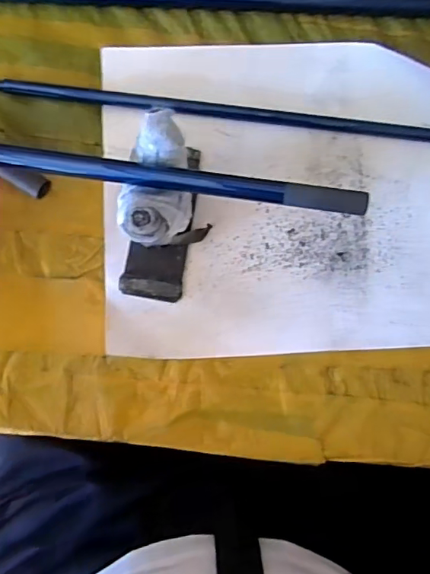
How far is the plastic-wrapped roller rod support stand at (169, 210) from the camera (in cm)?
30.2
